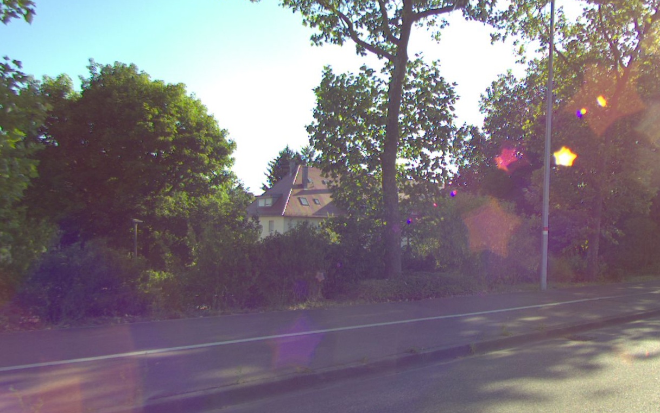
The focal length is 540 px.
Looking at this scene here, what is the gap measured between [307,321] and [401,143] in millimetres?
6703

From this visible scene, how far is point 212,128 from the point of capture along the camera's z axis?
30924mm

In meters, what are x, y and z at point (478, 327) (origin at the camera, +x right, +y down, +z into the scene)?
(2.35, 1.85, 8.34)

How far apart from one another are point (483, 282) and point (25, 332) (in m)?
11.0

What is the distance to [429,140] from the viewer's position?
45.5 feet

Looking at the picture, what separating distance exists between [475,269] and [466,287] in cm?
194

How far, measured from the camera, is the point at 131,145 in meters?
30.0

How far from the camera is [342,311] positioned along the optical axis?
963 cm

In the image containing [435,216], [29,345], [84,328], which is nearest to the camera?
[29,345]

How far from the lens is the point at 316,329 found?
7.80 meters

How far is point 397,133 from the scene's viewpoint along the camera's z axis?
14152 millimetres

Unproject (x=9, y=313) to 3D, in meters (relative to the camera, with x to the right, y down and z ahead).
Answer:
(-5.01, 1.62, 8.61)

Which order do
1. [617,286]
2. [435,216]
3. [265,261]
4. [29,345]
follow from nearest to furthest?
[29,345], [265,261], [435,216], [617,286]

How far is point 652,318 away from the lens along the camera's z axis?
10426mm

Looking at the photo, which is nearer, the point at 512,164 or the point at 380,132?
the point at 380,132

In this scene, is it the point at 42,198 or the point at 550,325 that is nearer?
the point at 550,325

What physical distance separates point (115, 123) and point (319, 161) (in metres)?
20.7

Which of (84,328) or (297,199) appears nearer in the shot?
(84,328)

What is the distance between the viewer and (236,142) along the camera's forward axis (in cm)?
3207

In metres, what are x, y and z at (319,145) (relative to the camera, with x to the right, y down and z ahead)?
(-0.24, -1.36, 12.75)

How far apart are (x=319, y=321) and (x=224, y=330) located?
1.62 m

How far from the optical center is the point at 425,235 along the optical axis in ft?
45.2

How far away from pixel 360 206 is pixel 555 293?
5.49 metres
